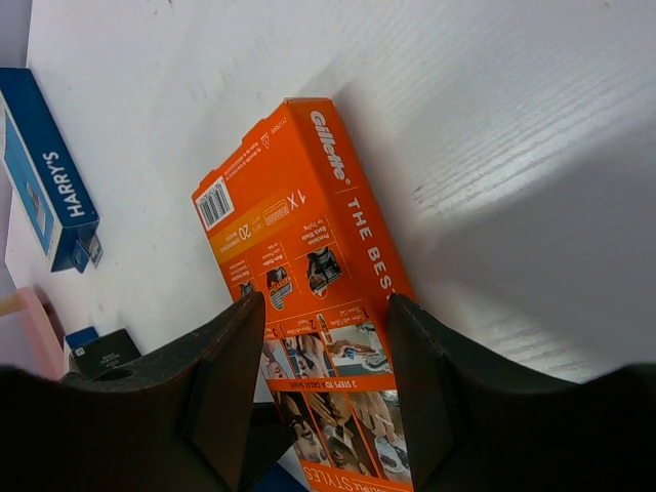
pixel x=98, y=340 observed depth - 409 millimetres
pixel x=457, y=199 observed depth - 145 millimetres
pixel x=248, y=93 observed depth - 206 millimetres
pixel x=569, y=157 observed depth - 119 millimetres
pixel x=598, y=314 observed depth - 124 millimetres
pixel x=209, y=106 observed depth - 230 millimetres
